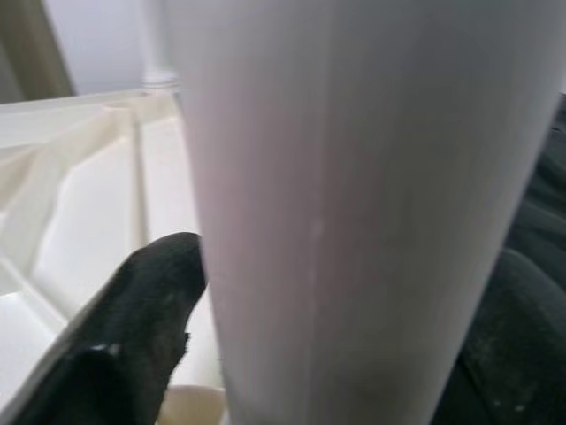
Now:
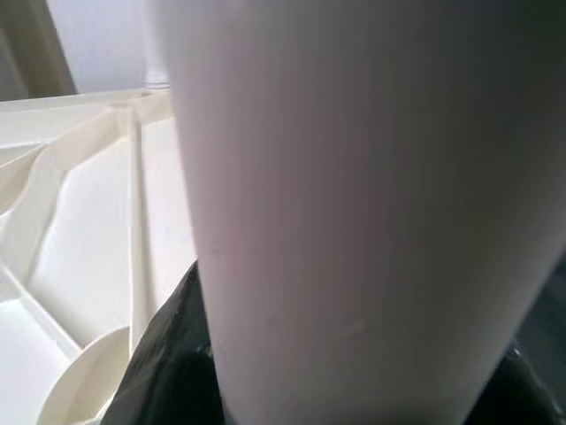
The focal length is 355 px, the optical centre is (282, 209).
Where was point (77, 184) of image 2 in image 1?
[76, 183]
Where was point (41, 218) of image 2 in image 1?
[40, 215]
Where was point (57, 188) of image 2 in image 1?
[57, 186]
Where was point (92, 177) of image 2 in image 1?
[91, 176]
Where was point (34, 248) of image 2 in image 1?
[34, 244]
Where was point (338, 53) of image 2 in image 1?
out of view
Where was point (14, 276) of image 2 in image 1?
[14, 271]
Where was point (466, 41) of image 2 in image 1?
out of view
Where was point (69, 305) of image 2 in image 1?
[70, 298]
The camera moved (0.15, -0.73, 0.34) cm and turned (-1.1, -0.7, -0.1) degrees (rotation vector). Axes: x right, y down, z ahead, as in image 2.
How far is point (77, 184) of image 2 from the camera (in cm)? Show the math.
Match in image 1: (76, 183)
Lens distortion: small
With the camera's turn undone = (76, 183) rotated by (1.1, 0.7, 0.1) degrees = (81, 176)
Shift in y = 176 - 184 = -8 px, too small to triangulate
Estimated depth ≈ 29.3 cm
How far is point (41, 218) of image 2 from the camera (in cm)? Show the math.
Match in image 1: (40, 215)
Lens distortion: small
With the camera's turn undone = (40, 215) rotated by (1.1, 0.7, 0.1) degrees = (46, 208)
Shift in y = 208 - 218 = -10 px
Pixels from centre = 208 - 209 = -1 px
Depth = (focal length * move down - pixels from centre * move ahead) / shift = (355 * (-0.73) - (-1) * 0.34) / (-10) = (-259.15 - (-0.34)) / (-10) = -258.81 / (-10) = 25.9 cm
